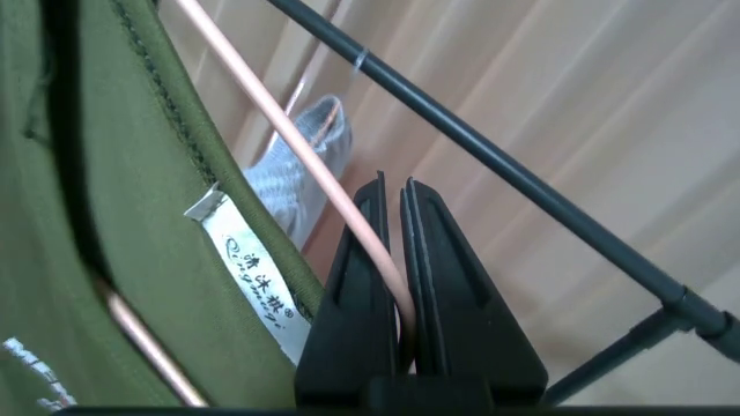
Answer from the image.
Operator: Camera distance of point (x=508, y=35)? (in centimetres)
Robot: Approximately 49.4 cm
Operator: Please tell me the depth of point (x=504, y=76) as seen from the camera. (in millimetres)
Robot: Approximately 515 mm
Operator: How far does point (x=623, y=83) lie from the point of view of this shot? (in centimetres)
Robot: Approximately 47.6 cm
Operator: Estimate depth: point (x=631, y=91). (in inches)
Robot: Approximately 18.8 in
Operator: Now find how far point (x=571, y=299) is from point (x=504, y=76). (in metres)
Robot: Approximately 0.383 m
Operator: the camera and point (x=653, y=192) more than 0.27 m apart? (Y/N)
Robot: Y
